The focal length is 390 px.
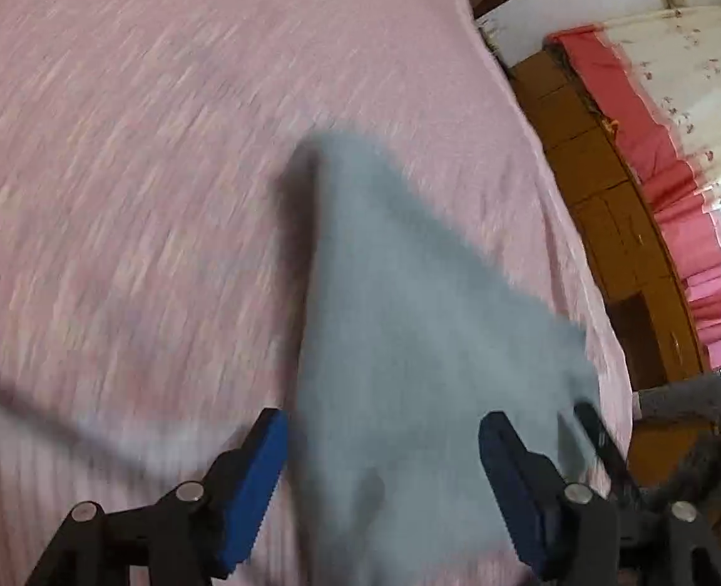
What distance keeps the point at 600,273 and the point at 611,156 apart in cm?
69.1

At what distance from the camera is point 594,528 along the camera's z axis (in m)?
0.058

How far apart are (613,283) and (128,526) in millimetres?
2076

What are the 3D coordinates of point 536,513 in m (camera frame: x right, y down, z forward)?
(0.039, 0.049, 0.069)

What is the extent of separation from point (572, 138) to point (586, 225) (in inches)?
21.90

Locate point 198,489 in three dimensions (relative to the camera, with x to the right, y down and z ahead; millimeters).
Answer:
(-40, 46, 78)

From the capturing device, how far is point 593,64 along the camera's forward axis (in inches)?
71.90

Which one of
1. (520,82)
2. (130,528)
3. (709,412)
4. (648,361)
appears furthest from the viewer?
(520,82)

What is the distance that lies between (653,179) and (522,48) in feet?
4.060

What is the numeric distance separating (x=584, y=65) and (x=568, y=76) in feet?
0.499

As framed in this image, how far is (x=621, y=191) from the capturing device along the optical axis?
5.466 ft

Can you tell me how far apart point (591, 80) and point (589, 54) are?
230 mm

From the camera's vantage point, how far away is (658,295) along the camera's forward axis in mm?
1491

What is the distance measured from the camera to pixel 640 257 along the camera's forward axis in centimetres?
157.0

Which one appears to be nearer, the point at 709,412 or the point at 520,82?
the point at 709,412

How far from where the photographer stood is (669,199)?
1.611 m

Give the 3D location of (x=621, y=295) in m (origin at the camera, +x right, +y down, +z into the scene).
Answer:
(1.309, -0.005, 1.619)

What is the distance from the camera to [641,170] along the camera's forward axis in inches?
66.90

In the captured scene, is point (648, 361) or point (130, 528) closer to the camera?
point (130, 528)

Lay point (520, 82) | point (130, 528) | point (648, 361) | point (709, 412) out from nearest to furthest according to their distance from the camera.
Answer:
point (130, 528), point (709, 412), point (648, 361), point (520, 82)

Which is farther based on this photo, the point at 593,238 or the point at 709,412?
the point at 593,238

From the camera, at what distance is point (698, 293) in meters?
1.505

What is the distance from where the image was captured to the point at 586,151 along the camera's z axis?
180.6 centimetres
